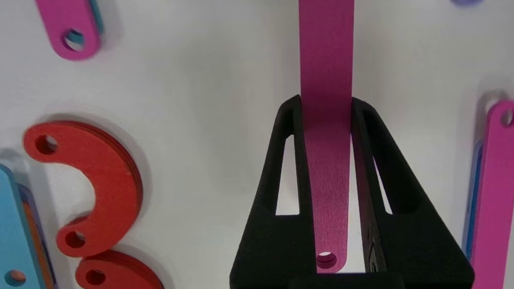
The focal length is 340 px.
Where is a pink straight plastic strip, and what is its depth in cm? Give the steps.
Pixel: (325, 1)
Edges: (302, 107), (351, 107)
Size in the image = 351 - 302 = 49 px
True size ≈ 1.7 cm
Distance from the camera = focal length · true size / size in the image = 340 · 1.7 / 49 = 11.8 cm
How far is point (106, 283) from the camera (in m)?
0.174
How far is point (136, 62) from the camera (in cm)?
15.9
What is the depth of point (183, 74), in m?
0.162
